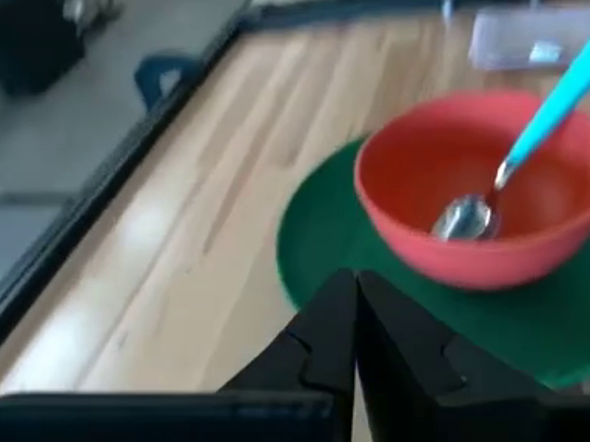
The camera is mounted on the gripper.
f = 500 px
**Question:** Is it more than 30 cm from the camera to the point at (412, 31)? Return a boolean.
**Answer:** true

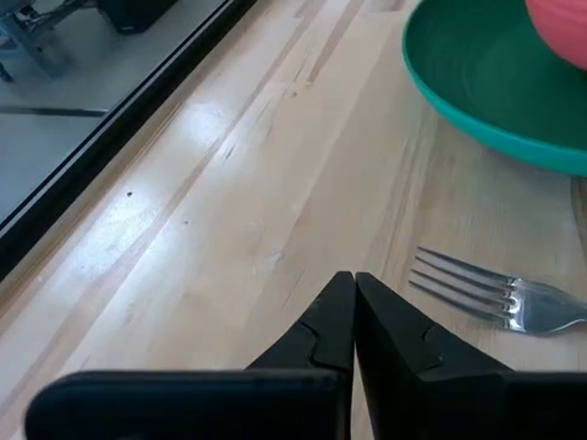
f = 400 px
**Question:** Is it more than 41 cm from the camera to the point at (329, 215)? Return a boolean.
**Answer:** false

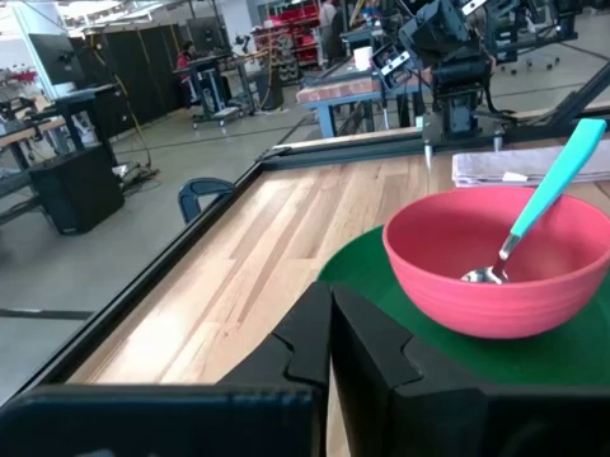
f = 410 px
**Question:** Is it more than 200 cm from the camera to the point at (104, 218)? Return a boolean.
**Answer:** true

